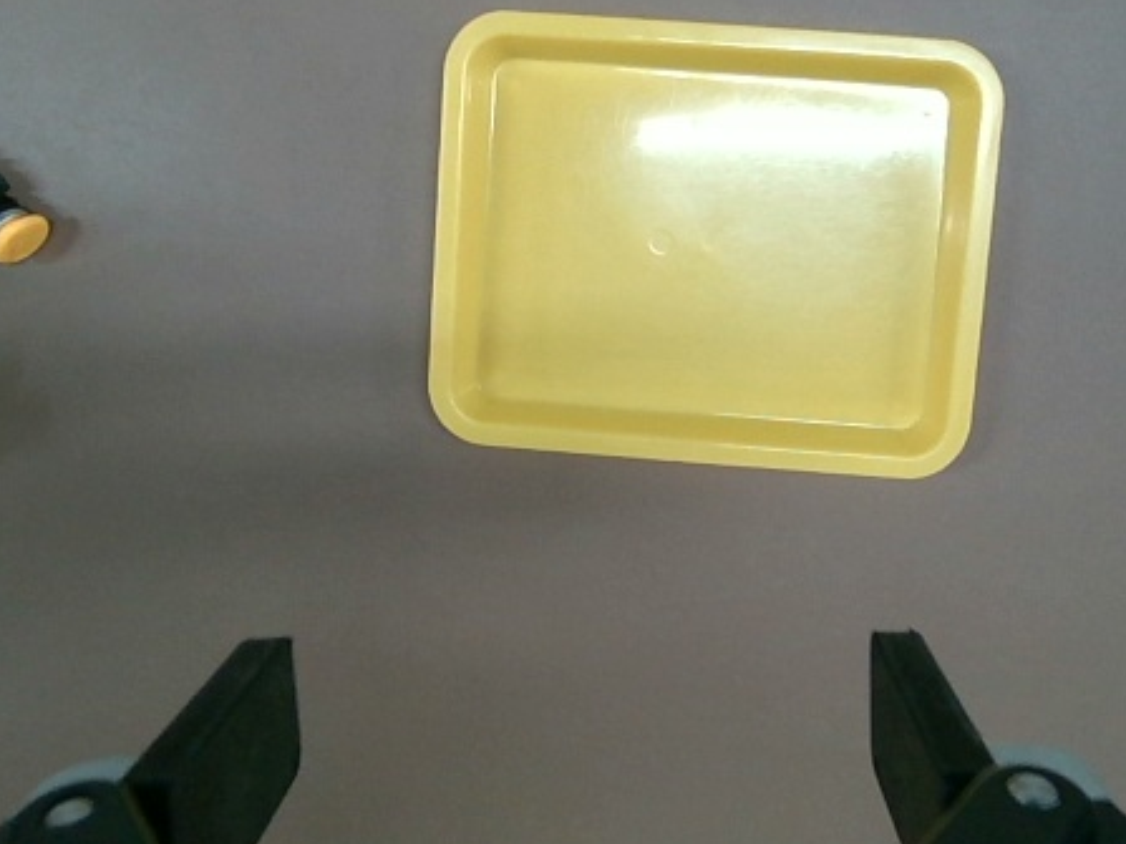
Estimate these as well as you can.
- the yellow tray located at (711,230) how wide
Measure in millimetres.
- The yellow tray located at (711,230) is approximately 329 millimetres in width.
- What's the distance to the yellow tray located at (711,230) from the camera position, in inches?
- Measured from the camera, the yellow tray located at (711,230) is 24.0 inches away.
